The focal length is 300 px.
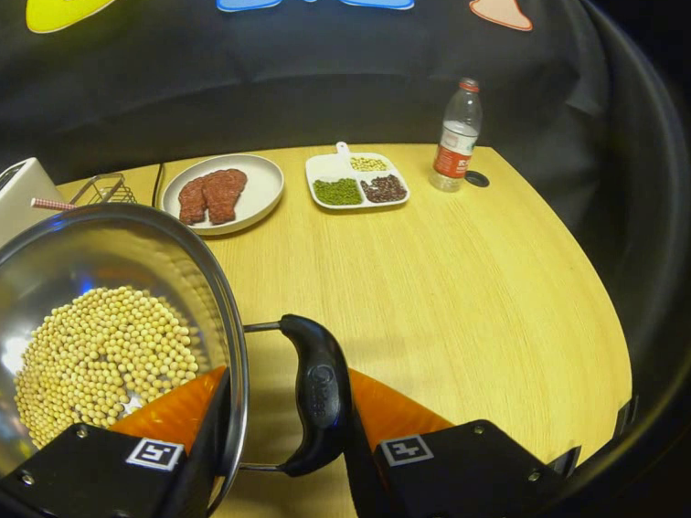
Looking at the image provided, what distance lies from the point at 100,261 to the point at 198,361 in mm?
118

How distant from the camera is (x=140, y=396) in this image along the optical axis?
5.13 inches

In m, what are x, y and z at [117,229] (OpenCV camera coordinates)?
(-0.150, -0.022, 0.151)

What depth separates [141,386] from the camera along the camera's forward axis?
5.25 inches

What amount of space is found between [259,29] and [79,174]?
0.542 metres

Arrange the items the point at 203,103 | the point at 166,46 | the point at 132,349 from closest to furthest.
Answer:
the point at 132,349 → the point at 166,46 → the point at 203,103

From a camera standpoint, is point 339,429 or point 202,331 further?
point 202,331

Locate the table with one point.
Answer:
(465, 279)

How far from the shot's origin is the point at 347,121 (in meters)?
0.486

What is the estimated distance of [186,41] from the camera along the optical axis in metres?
0.279

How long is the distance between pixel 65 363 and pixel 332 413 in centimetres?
19.1

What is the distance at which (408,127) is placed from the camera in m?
0.511

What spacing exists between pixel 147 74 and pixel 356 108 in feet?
1.226

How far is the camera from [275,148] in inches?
20.17

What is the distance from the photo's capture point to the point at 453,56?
1.238 feet

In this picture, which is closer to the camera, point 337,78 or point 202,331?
point 202,331

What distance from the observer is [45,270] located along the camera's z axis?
5.38 inches

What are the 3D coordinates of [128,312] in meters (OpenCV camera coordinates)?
(-0.149, 0.046, 0.160)
